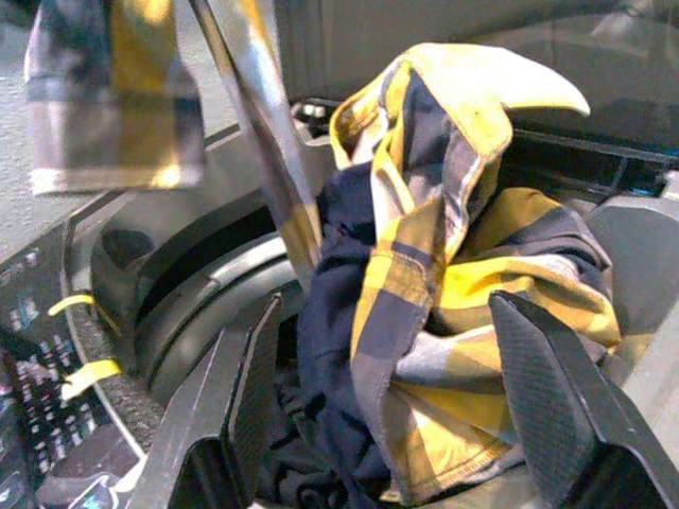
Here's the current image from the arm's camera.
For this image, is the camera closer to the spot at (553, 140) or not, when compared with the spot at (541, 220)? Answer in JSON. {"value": false}
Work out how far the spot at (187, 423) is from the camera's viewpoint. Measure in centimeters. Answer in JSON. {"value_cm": 7.0}
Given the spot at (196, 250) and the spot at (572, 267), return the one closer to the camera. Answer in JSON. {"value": "spot at (572, 267)"}
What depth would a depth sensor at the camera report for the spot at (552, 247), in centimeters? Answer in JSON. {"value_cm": 23.6}
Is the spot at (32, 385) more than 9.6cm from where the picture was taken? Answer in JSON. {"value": true}
